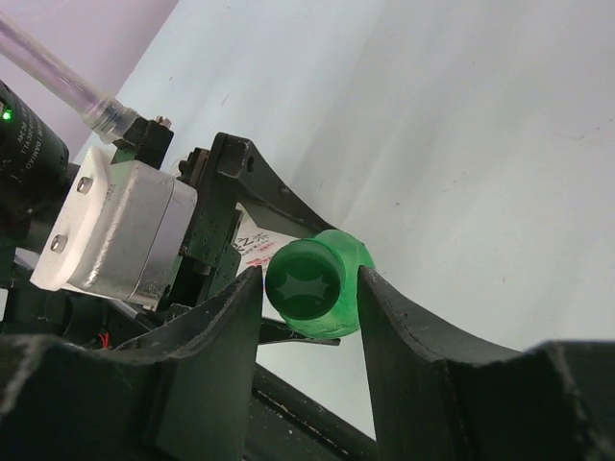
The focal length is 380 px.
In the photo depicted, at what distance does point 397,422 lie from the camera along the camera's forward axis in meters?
0.084

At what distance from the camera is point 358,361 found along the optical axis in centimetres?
41.7

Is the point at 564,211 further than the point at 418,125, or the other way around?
the point at 418,125

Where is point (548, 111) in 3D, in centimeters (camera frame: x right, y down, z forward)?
(27.8, -14.2, 43.6)

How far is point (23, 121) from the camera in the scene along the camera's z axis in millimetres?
161

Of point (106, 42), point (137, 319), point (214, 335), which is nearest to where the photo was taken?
point (214, 335)

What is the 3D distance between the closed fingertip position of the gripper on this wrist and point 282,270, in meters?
0.011

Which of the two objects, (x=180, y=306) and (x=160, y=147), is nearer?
(x=160, y=147)

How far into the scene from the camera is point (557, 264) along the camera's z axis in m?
0.383

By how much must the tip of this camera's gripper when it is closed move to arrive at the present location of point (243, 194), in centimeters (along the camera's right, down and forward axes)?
(-3.5, -3.7, 4.8)

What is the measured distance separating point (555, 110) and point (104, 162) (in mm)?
486

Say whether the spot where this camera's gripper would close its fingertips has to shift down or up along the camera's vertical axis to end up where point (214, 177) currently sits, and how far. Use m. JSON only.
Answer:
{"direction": "up", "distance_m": 0.043}

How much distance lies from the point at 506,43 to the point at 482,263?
297 millimetres

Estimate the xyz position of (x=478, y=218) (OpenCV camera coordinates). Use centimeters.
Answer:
(18.8, -1.6, 42.3)

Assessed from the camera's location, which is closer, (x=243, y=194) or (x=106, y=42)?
(x=243, y=194)

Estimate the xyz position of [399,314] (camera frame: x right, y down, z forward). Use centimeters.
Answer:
(2.2, 2.1, 9.5)

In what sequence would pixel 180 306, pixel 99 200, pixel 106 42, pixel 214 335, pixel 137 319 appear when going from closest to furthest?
1. pixel 214 335
2. pixel 99 200
3. pixel 180 306
4. pixel 137 319
5. pixel 106 42

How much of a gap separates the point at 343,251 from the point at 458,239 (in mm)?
281

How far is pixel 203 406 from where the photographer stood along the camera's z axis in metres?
0.073

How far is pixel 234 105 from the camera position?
598 mm

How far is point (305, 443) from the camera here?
403mm

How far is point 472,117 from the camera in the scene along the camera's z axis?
46.4cm

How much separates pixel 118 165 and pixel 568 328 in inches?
16.25

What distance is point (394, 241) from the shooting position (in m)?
0.445

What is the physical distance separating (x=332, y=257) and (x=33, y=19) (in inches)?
28.83

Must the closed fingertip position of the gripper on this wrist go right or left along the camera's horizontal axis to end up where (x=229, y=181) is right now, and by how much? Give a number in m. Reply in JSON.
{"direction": "left", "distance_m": 0.039}

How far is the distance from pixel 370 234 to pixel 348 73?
25.3cm
